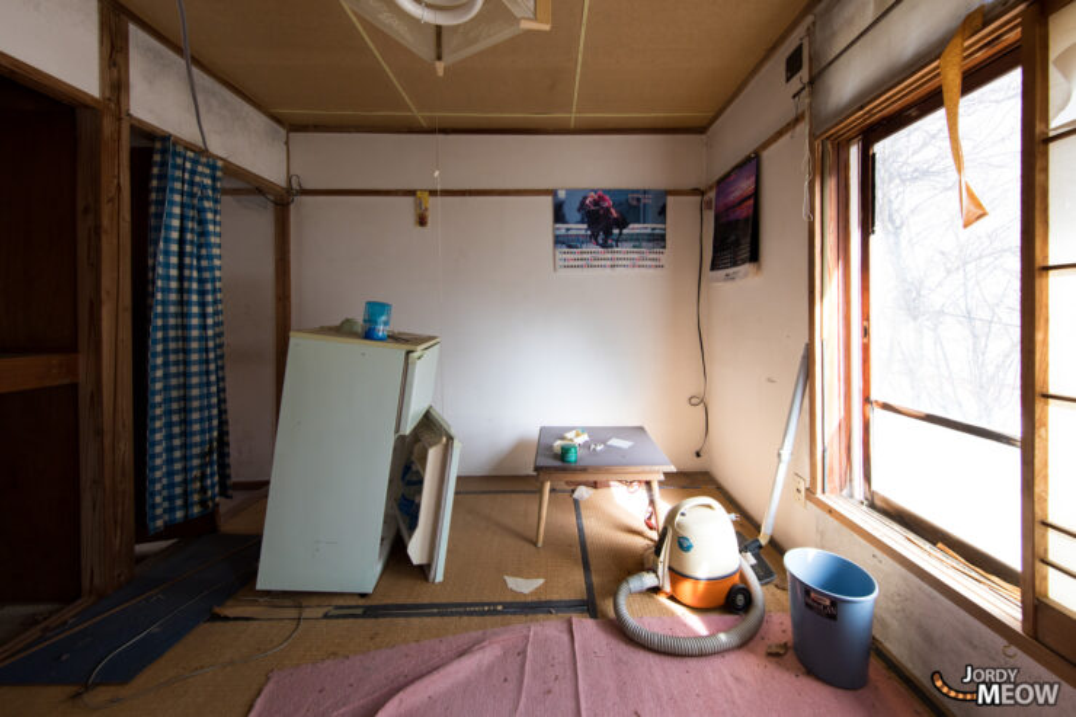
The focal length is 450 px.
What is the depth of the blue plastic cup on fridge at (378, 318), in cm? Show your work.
Edge pixels: (377, 300), (377, 340)
Physical size ≈ 18.6 cm
Size in the image = 340 - 300 = 40 px
Depth = focal length · physical size / size in the image = 450 · 18.6 / 40 = 209.2 cm
